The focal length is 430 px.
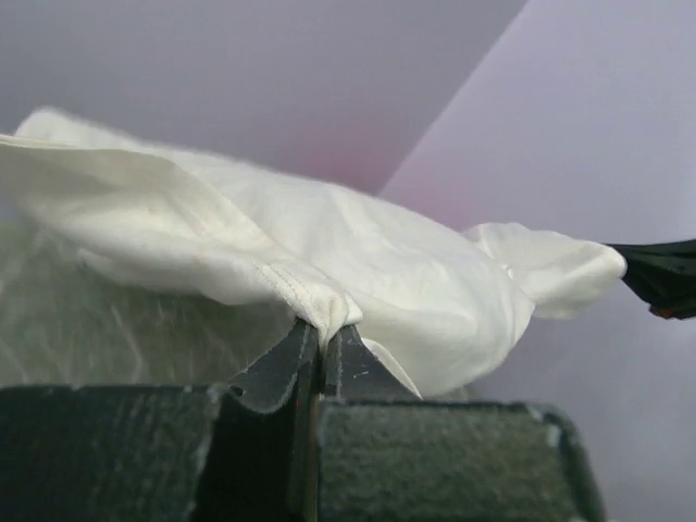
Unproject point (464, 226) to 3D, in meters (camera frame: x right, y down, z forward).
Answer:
(0.267, -0.084, 0.960)

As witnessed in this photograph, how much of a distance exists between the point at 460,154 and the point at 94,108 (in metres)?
0.714

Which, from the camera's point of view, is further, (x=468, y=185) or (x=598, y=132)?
(x=468, y=185)

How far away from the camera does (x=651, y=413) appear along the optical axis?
753mm

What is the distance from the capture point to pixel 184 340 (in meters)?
0.608

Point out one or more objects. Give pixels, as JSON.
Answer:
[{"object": "cloth", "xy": [359, 272]}]

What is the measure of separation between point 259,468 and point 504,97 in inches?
38.23

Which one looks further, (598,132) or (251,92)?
(598,132)

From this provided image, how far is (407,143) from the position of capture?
38.71 inches

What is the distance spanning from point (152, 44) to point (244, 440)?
0.598 m

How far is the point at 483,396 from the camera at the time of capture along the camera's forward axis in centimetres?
94.7

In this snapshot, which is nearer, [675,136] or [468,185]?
[675,136]

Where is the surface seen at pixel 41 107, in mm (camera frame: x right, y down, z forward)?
(-365, -188, 504)

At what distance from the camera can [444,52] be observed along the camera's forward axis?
0.813 m

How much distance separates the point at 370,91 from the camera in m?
0.786

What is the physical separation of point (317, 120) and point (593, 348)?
2.213 feet

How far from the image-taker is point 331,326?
119 mm

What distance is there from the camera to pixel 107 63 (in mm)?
506
